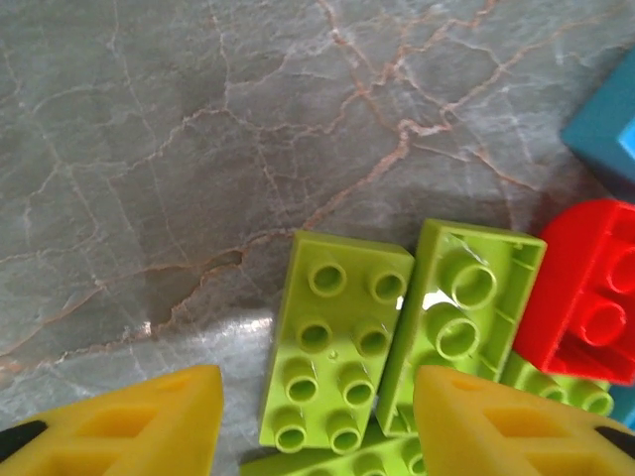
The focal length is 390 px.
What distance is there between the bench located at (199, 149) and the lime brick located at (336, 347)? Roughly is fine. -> About 63 mm
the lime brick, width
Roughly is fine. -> About 32 mm
